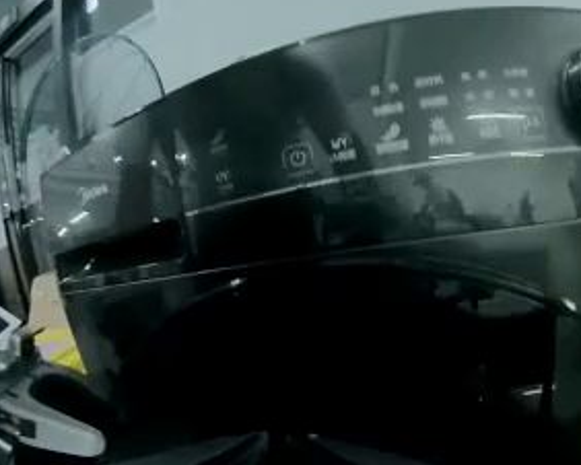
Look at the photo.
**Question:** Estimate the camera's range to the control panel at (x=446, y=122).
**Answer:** about 167 millimetres

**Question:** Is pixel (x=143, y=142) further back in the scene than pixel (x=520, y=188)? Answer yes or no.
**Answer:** yes

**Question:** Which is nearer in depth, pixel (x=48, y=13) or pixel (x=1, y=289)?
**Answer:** pixel (x=48, y=13)

